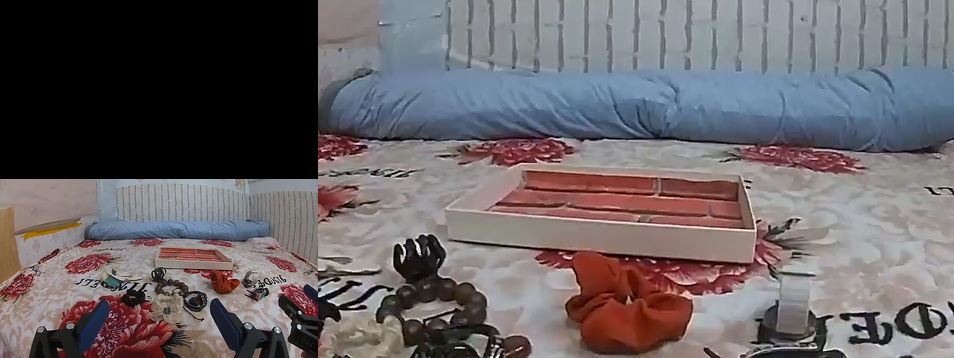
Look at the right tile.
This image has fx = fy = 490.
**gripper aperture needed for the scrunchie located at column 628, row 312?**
It measures about 3.2 in.

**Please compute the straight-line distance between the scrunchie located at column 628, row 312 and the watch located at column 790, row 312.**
Close to 4.3 in.

